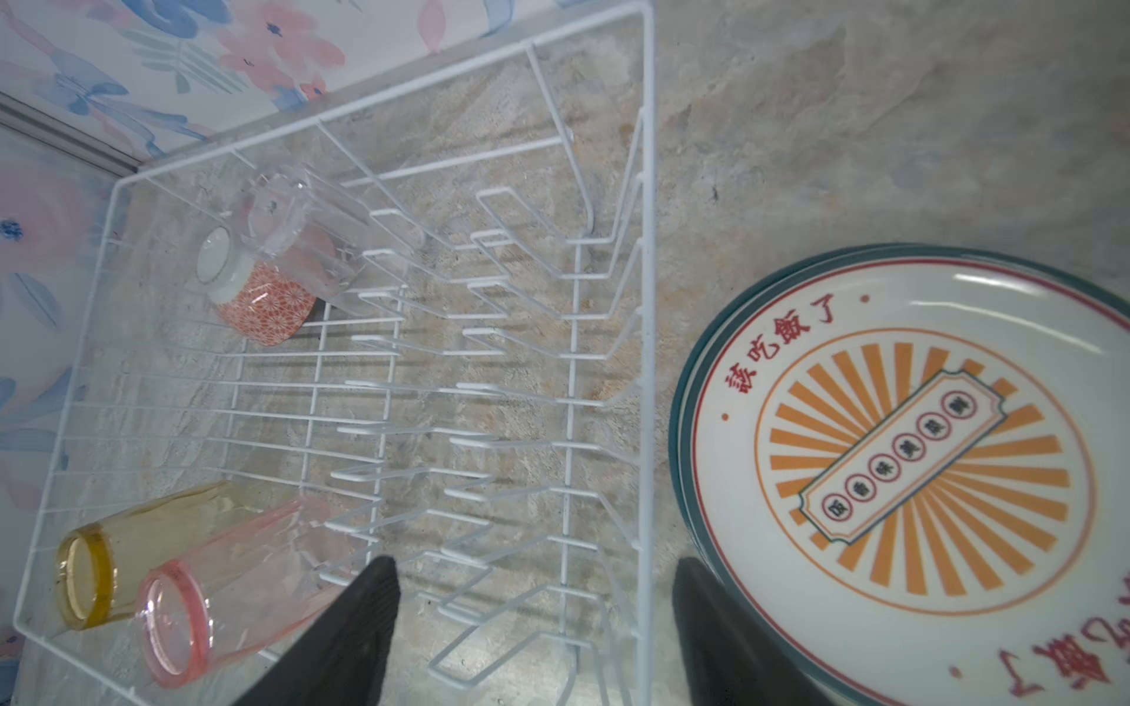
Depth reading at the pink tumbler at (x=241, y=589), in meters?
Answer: 0.235 metres.
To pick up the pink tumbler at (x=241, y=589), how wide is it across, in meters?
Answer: 0.071 metres.
